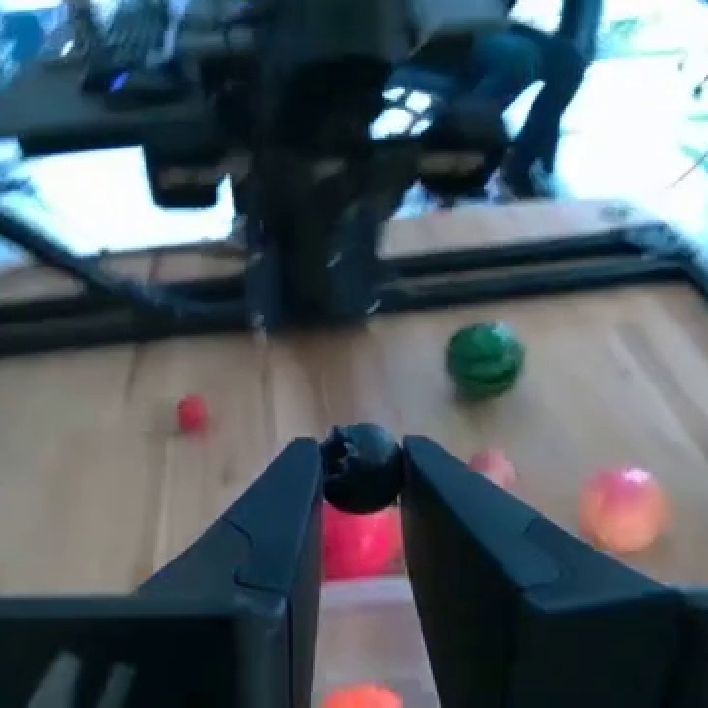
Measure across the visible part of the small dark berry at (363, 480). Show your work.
Actual size ≈ 1.4 cm
Endpoints: (363, 423), (363, 514)
Size in pixels = 514 − 423 = 91 px
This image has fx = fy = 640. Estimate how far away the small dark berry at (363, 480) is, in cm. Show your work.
Depth = focal length × actual size ÷ size in pixels = 640 × 1.4 ÷ 91 = 9.8 cm
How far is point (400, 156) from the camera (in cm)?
32.9
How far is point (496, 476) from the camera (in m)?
0.45
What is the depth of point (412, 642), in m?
0.38
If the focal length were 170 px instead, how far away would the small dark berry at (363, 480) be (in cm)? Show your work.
Depth = focal length × actual size ÷ size in pixels = 170 × 1.4 ÷ 91 = 2.6 cm
